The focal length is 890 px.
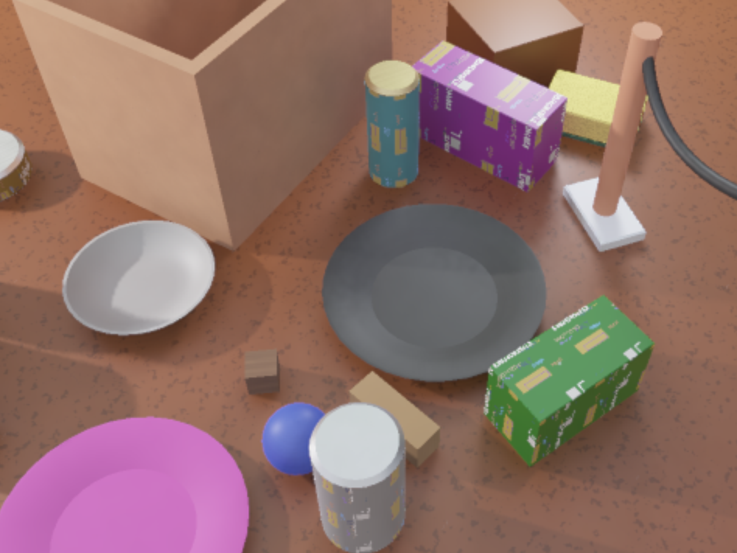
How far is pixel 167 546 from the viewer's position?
0.713 m

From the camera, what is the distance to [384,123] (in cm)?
87.5

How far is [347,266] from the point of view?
866 millimetres

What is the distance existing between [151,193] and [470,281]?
1.078 ft

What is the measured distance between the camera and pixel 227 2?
40.63 inches

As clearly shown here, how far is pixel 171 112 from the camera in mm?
788

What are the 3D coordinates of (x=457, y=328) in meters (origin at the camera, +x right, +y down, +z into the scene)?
(0.083, 0.048, 0.828)

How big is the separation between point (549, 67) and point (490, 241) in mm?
277

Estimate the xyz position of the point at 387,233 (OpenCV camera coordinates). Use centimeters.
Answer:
(2.0, -4.3, 89.3)

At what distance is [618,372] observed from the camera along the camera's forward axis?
71.5 centimetres

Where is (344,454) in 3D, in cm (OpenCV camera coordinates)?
(-1.6, 12.2, 62.3)

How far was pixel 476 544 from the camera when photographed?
0.704m

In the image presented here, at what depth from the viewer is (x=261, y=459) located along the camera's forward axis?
0.759 m

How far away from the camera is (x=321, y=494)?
0.651 m
